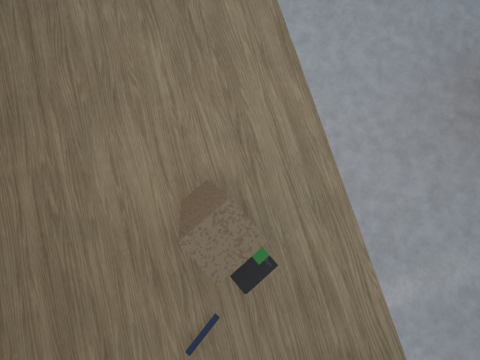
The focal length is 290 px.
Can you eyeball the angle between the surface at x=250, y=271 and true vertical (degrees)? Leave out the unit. 90
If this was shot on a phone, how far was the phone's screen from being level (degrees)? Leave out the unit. 10
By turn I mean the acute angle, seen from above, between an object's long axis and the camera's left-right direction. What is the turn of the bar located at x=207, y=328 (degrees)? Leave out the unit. 51
